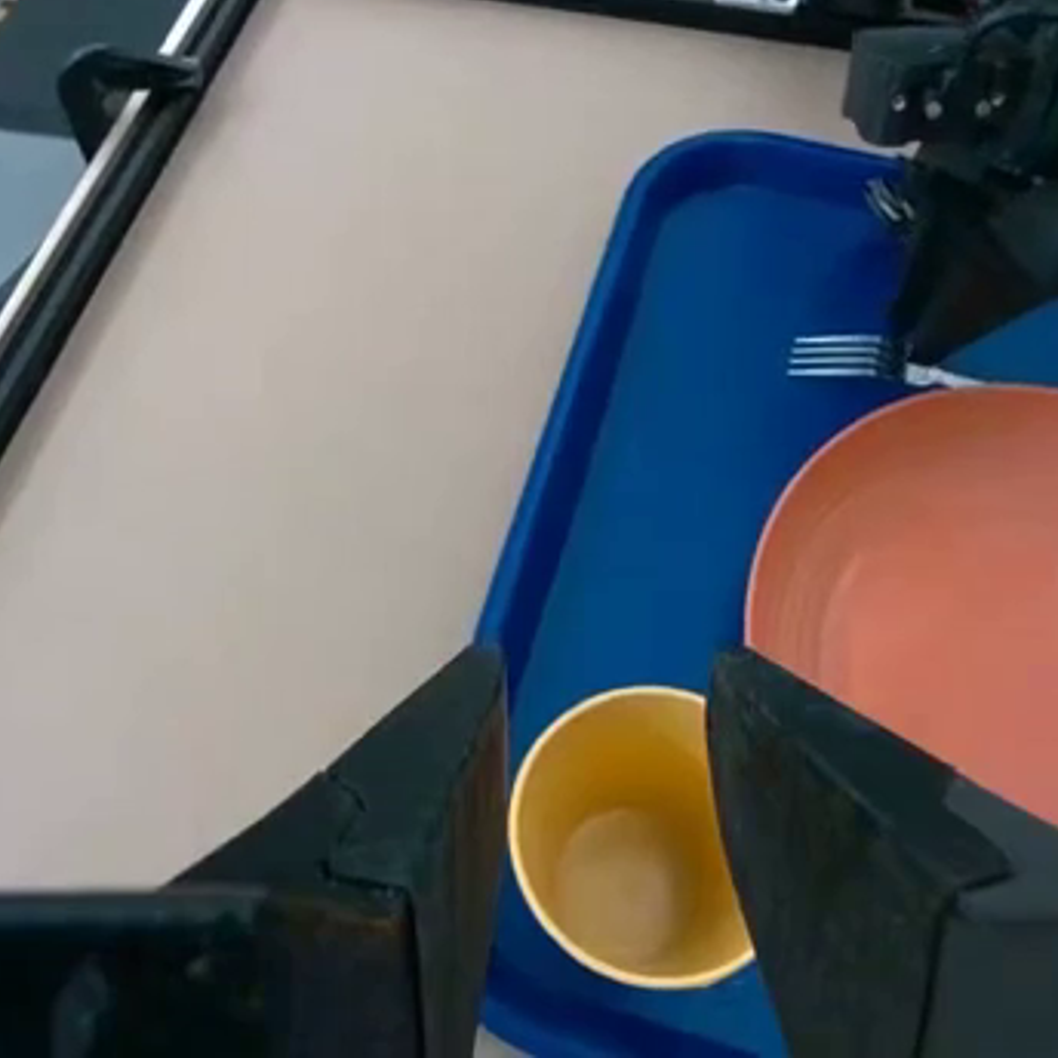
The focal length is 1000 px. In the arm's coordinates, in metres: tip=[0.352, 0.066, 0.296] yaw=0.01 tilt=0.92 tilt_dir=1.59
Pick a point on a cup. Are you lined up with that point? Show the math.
Cup: pixel (625, 847)
Spot straight below the gripper: (559, 1007)
Gap right in the picture ~ 0.026 m
Gap up in the picture ~ 0.055 m
Picture right, in the arm's axes = (cos(yaw), sin(yaw)) = (cos(0.01), sin(0.01)) = (1.000, 0.010)
Picture up, in the arm's axes = (-sin(yaw), cos(yaw)) = (-0.010, 1.000)
Move = gap right * picture right + gap up * picture up = 0.026 * (1.000, 0.010) + 0.055 * (-0.010, 1.000) = (0.025, 0.055) m
Goal = tip + move = (0.352, 0.066) + (0.025, 0.055) = (0.377, 0.121) m
Length of the move = sqrt(0.025**2 + 0.055**2) = 0.060 m
Lined up (within 0.02 m)? 0.060 >= 0.02, so no
